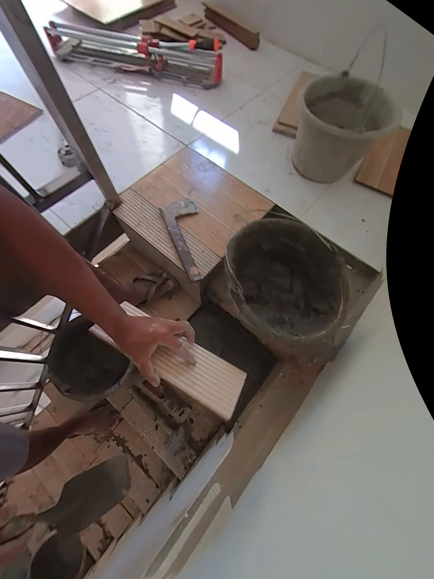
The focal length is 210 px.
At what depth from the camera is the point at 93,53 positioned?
103.2 centimetres

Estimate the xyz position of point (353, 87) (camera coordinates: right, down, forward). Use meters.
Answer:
(0.449, -0.660, 0.703)

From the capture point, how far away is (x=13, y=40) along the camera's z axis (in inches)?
13.79

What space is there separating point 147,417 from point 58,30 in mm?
1728

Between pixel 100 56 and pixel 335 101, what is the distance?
3.644ft

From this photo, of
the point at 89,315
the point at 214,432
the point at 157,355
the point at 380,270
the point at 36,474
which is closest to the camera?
the point at 89,315

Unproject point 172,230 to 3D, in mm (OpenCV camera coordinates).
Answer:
(-131, -175, 637)

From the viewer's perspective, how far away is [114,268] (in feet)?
2.789

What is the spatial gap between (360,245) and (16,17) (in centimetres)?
87.9

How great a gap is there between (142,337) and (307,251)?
1.394ft

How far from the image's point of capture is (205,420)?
2.809 feet

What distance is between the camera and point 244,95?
923 millimetres

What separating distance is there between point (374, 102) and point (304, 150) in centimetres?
24.7

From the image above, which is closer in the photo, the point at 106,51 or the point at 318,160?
the point at 318,160

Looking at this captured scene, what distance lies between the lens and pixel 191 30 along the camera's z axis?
1105mm

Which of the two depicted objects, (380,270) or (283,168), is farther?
(283,168)

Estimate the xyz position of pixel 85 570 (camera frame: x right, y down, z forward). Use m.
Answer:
(-0.717, 1.530, 1.168)

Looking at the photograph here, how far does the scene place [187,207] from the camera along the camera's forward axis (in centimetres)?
68.7

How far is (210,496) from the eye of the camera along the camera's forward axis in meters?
0.510

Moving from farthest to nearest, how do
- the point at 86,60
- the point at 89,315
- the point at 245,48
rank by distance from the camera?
the point at 245,48
the point at 86,60
the point at 89,315

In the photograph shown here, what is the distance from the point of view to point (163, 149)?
2.664 ft

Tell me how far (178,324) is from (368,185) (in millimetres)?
849
